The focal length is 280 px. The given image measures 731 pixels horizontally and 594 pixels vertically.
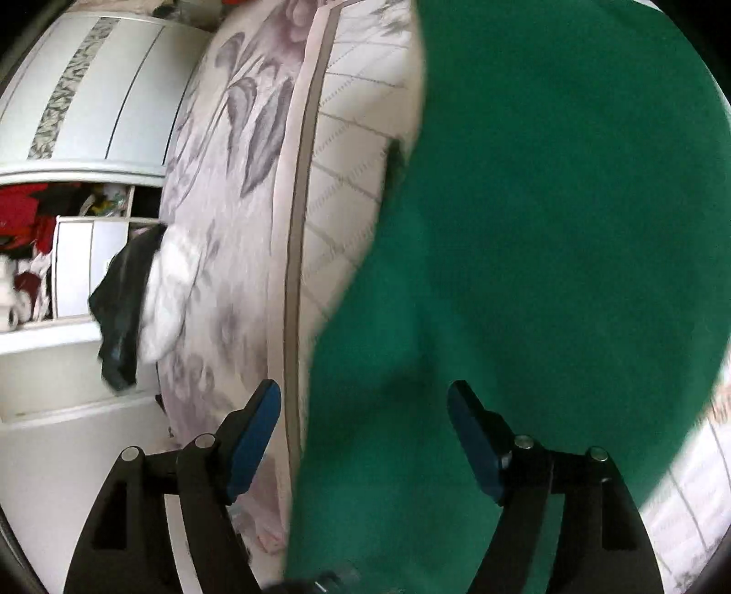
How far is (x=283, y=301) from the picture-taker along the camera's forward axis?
0.186 meters

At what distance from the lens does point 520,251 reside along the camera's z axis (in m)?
0.106

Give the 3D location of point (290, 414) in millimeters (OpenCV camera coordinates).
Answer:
(-56, 80, 201)

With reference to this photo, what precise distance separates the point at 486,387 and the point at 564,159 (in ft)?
0.366

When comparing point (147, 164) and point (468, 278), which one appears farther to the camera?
point (147, 164)

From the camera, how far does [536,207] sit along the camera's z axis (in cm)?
9.9

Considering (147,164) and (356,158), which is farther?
(147,164)

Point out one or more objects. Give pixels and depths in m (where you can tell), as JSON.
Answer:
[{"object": "white wardrobe", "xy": [82, 92]}, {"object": "green jacket", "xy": [548, 228], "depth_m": 0.097}, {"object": "bed", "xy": [238, 205]}]

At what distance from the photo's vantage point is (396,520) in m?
0.145

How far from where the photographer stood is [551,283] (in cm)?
10.0

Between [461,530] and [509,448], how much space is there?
0.362 ft

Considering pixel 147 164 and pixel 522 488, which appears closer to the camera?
pixel 522 488

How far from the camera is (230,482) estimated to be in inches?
2.39

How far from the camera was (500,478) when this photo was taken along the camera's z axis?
0.063 metres

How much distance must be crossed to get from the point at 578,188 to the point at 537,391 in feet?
0.302

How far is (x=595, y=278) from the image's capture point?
0.088m

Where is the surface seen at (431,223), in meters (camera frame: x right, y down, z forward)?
(0.032, -0.040, 0.126)

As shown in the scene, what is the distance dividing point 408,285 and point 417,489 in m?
0.118
